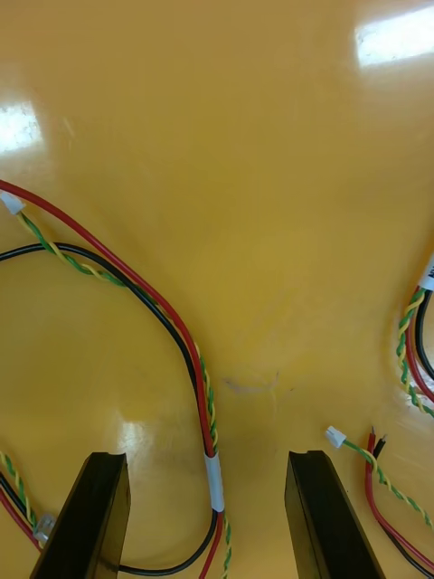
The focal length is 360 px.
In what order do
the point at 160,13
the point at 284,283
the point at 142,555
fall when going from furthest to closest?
the point at 142,555 > the point at 284,283 > the point at 160,13

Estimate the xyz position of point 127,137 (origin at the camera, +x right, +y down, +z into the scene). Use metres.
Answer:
(-0.021, -0.038, 0.089)

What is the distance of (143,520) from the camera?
13.0 cm

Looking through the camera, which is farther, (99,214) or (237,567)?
(237,567)

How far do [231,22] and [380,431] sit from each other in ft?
0.411

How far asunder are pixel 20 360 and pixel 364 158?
0.374 feet

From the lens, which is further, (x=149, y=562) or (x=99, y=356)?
(x=149, y=562)

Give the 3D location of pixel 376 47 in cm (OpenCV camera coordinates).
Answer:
(4.0, -5.7, 8.3)

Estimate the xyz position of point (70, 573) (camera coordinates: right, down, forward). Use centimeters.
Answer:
(-2.7, 5.5, 6.8)

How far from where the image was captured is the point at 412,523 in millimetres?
129

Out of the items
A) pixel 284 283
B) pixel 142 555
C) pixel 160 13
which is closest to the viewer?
pixel 160 13

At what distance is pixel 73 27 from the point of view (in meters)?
0.082

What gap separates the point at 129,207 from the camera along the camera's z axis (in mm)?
95

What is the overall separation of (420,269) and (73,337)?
0.337ft

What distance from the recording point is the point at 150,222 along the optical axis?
9.6cm

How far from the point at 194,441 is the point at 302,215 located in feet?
0.263

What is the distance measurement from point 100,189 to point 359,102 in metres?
0.069

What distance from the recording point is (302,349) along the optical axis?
108 millimetres

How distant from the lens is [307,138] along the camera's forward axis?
3.52 inches

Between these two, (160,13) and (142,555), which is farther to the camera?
(142,555)

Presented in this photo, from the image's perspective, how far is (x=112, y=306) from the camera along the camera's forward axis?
4.08 inches

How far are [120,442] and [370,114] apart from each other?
122 millimetres

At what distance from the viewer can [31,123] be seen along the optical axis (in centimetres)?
8.8
